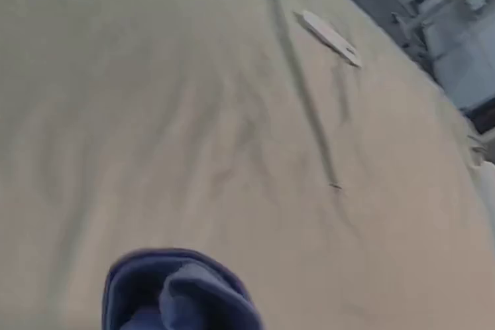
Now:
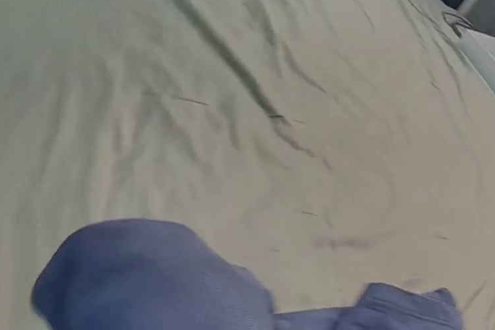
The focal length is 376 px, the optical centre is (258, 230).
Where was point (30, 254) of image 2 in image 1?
[122, 227]
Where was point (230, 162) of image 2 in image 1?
[297, 213]
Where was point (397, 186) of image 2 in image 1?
[403, 279]
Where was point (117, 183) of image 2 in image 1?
[211, 195]
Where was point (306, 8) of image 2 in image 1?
[374, 94]
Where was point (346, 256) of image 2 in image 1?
[357, 323]
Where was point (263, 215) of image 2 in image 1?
[310, 267]
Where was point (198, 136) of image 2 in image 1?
[278, 179]
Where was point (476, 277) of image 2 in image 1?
out of view
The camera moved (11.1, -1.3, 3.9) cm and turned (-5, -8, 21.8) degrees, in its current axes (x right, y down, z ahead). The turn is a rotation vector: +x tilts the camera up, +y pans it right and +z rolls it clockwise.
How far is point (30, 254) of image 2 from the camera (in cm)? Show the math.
Match in image 1: (122, 227)
Lens distortion: too large to triangulate
Depth by eye ≈ 25.7 cm
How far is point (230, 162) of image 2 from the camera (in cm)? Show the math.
Match in image 1: (297, 213)
Lens distortion: small
Corrected for the turn = (297, 213) rotated by (5, 8, -21.8) degrees = (335, 156)
Parallax in x = 335 - 230 = 105 px
Pixels from centre = 335 - 258 = 77 px
Depth = (focal length * move right - pixels from centre * move ahead) / parallax = (376 * 11.1 - 77 * 3.9) / 105 = (4173.6 - 300.3) / 105 = 3873.3 / 105 = 36.9 cm
